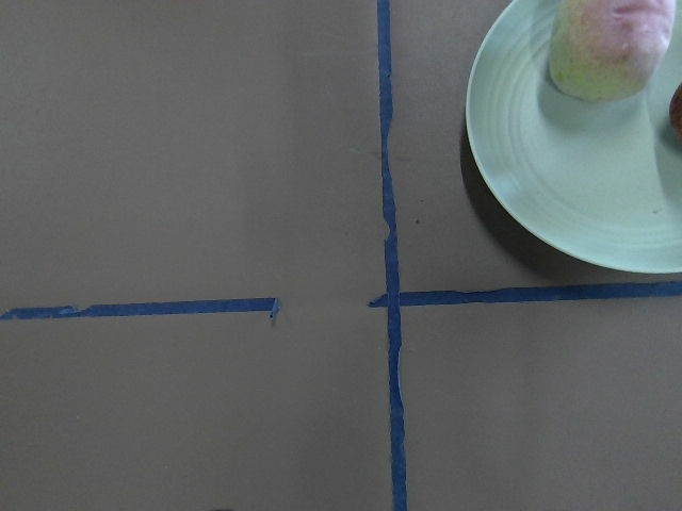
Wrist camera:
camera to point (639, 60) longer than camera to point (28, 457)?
No
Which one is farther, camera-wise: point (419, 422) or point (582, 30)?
Point (419, 422)
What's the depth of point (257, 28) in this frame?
Approx. 0.426 metres
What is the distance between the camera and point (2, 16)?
Approx. 0.490 metres
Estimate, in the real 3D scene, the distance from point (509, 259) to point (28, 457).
Approx. 0.425 metres
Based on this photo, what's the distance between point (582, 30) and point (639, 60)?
Approx. 0.038 metres
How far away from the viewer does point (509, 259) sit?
Approx. 0.356 metres
